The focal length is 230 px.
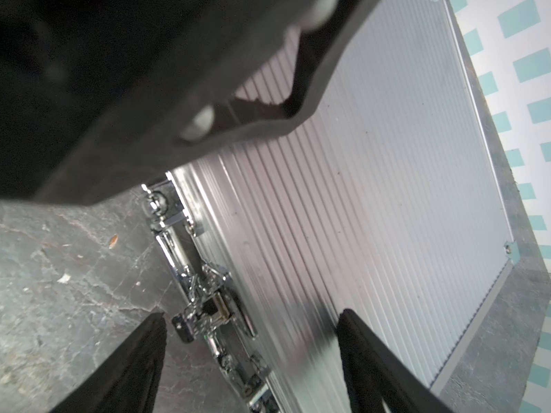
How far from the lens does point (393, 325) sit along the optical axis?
133 mm

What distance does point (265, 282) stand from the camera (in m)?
0.094

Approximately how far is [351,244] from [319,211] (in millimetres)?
25

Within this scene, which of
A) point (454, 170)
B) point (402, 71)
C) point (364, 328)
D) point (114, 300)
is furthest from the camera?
point (454, 170)

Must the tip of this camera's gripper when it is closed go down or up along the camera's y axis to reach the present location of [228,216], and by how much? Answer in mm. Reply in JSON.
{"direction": "up", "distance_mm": 45}

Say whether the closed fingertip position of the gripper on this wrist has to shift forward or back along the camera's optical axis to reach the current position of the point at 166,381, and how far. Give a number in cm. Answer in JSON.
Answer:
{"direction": "forward", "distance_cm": 2.6}

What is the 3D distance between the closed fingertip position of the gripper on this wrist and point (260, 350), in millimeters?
10

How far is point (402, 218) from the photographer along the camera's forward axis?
141 mm

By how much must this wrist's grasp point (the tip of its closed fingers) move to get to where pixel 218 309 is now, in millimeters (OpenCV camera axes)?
(-14, -7, 2)

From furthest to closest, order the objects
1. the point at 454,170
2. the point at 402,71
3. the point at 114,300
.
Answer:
the point at 454,170 → the point at 402,71 → the point at 114,300

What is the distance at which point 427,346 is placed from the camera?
0.148 meters

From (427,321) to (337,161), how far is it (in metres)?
0.108

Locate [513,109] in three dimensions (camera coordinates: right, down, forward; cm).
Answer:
(34.4, -13.2, 38.0)

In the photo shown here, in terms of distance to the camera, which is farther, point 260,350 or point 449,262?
point 449,262

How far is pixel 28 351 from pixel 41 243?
45mm

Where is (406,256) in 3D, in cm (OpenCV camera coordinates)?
(7.3, 2.6, 14.2)

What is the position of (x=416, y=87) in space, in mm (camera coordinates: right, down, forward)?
(87, -70, 155)

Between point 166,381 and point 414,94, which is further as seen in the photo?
point 414,94

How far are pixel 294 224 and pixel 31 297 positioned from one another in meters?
0.123

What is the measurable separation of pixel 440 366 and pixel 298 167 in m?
0.148

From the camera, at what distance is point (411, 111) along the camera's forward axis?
15.0cm

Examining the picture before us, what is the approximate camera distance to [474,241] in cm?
18.5

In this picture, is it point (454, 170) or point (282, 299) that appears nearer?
point (282, 299)

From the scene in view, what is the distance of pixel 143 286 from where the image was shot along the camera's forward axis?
0.386ft

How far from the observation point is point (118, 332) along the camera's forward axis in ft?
0.364

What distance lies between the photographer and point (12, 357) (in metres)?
0.089

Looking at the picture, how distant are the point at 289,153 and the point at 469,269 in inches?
6.40
